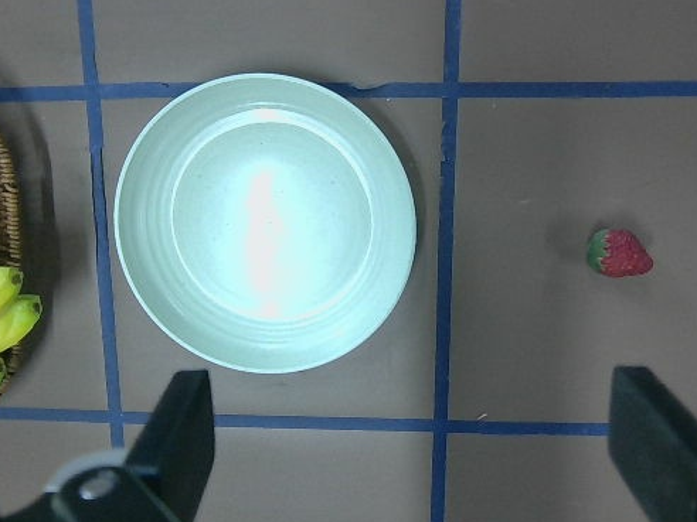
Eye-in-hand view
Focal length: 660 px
Report the depth value at the strawberry @ x=616, y=255.
1: 0.414 meters
2: 0.217 meters
-> 1
In this image, is the plate @ x=268, y=227 narrower than 0.11 meters?
1: Yes
2: No
-> 2
Any idea how far the strawberry @ x=616, y=255 is from the plate @ x=268, y=227?
1: 0.323 meters
2: 0.224 meters
-> 2
